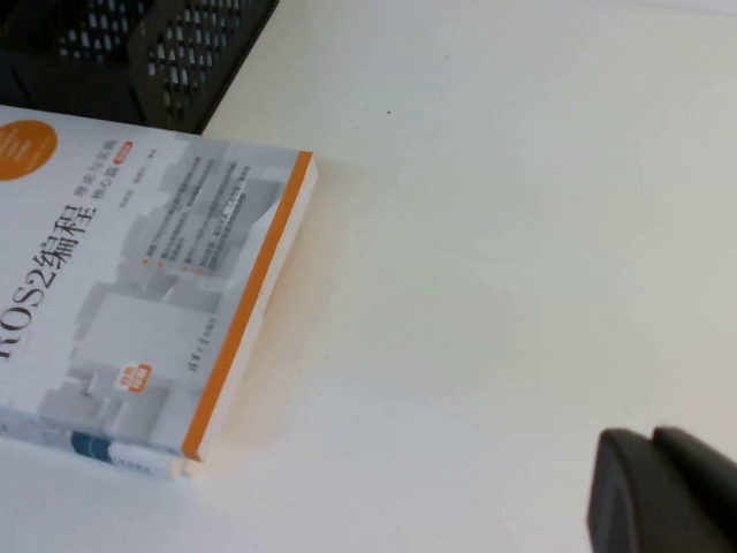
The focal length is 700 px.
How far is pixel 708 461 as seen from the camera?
0.10m

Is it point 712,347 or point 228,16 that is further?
point 228,16

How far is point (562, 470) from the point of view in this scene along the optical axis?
1.176 ft

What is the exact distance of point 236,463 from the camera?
1.204 feet

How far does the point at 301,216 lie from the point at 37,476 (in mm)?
201

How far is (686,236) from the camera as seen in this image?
1.435ft

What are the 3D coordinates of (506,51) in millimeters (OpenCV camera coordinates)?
(108, -186, 543)

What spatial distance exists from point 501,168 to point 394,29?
0.17 meters

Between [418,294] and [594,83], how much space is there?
0.750ft

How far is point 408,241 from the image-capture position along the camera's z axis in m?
0.44

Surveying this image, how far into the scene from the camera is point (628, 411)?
0.38m

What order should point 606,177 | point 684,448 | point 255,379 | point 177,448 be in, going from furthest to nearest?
point 606,177 > point 255,379 > point 177,448 > point 684,448

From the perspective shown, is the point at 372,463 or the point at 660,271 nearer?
the point at 372,463

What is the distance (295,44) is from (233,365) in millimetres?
312

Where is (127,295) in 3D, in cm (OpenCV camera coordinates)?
(-12.7, 0.2, 37.5)

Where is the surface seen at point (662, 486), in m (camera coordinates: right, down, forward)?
(0.040, 0.026, 0.094)

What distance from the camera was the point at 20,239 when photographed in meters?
0.40

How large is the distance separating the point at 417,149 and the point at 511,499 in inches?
9.81

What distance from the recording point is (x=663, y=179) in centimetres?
46.4

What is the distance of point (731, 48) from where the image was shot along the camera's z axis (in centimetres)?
53.3

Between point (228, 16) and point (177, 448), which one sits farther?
point (228, 16)

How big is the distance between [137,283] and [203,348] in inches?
2.27

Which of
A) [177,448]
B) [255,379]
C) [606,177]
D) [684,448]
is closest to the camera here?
[684,448]
